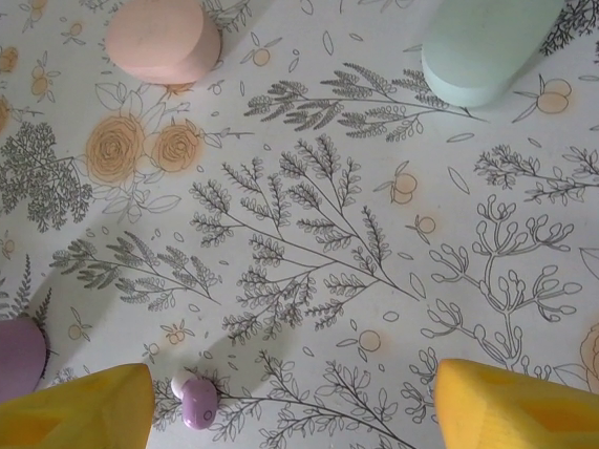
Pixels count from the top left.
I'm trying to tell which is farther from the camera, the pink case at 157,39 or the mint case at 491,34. The pink case.
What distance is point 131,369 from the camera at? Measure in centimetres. ~8.4 cm.
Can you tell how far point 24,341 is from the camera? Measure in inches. ~8.4 in.
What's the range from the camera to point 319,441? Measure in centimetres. ~17.6 cm.
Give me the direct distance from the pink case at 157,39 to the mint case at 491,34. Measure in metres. ~0.150 m.
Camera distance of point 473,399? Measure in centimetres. ~7.7 cm.
